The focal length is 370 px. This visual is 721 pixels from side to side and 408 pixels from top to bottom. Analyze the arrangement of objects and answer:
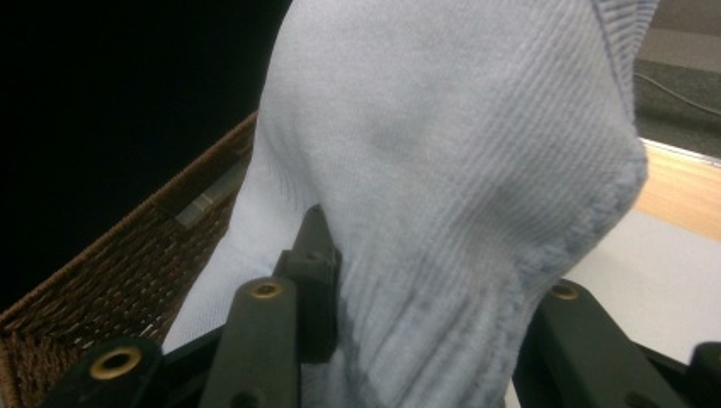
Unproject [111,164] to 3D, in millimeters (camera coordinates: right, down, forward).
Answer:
(-198, -32, 292)

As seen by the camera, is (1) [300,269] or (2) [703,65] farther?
(2) [703,65]

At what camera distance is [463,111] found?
6.0 cm

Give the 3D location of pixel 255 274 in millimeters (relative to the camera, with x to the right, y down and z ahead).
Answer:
(-33, 23, 119)

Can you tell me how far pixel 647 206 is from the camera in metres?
0.346

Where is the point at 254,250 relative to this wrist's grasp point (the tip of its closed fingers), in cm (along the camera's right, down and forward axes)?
(-4.5, 0.9, 1.3)

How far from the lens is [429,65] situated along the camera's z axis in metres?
0.067

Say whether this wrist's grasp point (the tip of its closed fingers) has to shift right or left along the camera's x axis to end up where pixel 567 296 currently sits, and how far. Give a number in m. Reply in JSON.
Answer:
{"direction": "right", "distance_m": 0.032}

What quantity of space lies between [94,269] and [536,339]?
1.147 ft

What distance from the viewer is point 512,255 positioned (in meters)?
0.063

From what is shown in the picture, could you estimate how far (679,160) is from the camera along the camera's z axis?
0.365 m

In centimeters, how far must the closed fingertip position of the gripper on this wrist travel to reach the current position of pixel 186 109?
27.2

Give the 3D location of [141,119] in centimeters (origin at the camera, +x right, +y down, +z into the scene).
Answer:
(-17.6, -6.8, 29.6)

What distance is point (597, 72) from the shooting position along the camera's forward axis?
57 mm

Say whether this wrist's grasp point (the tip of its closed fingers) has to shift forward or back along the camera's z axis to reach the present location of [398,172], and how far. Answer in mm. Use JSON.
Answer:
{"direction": "back", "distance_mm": 42}

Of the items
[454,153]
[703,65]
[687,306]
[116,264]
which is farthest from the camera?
[703,65]

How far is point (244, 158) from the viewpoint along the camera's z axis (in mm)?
359

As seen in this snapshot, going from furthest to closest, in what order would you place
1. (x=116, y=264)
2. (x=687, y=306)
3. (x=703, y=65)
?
(x=703, y=65), (x=116, y=264), (x=687, y=306)

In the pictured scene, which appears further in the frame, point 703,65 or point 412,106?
point 703,65

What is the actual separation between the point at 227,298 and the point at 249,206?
0.112ft

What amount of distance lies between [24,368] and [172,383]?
0.306 m

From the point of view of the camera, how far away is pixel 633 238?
1.025 feet

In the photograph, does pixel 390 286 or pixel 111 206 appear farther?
pixel 111 206

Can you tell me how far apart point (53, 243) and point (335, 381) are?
313 millimetres

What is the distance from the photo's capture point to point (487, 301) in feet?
0.201

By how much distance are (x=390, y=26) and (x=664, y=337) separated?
1.047 ft
